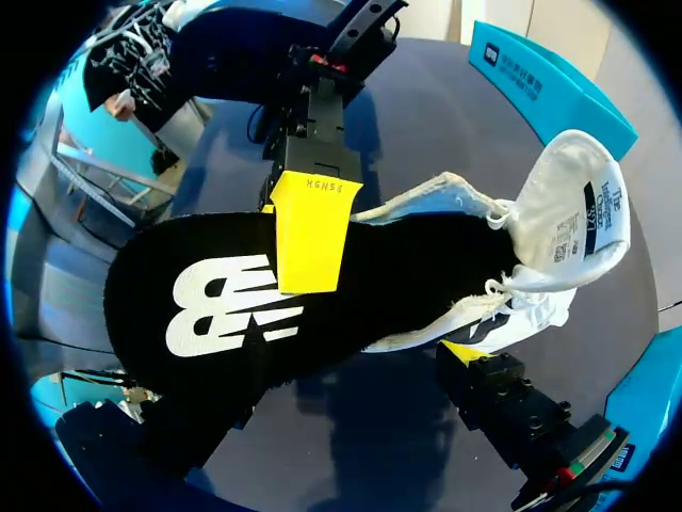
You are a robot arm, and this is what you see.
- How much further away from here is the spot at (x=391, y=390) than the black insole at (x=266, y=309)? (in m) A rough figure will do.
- around 0.11 metres
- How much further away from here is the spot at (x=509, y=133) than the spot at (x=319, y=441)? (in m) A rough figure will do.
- around 0.09 metres
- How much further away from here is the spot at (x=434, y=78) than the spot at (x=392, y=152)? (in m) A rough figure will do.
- around 0.06 metres
